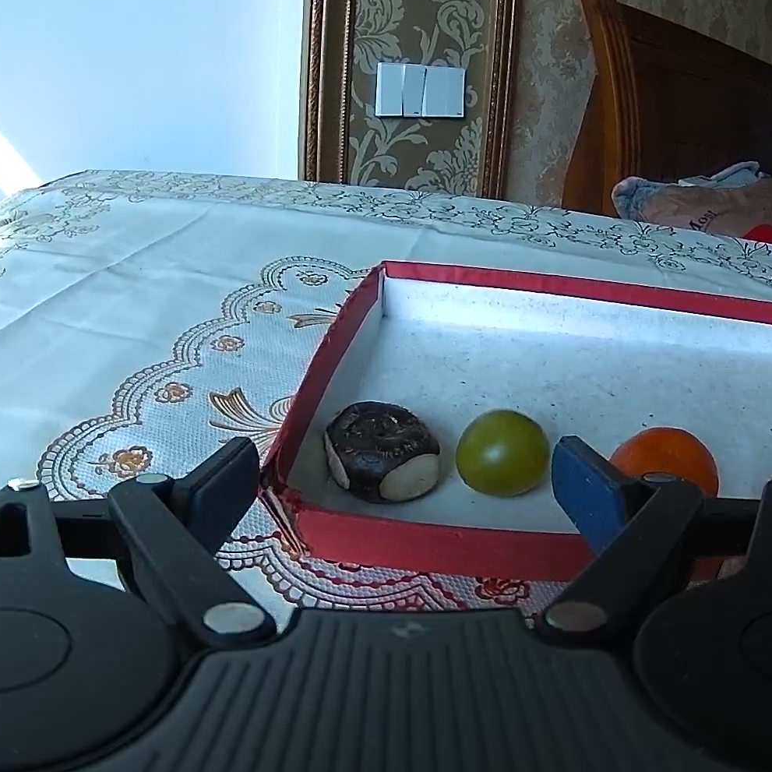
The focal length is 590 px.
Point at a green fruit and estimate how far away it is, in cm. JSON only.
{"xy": [503, 452], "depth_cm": 20.4}
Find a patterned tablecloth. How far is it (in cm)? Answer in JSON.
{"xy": [24, 318], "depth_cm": 31.1}
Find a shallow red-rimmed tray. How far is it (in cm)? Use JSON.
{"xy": [616, 293], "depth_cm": 33.0}
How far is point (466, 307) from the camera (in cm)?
33.8
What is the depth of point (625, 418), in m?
0.266
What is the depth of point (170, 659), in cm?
5.0
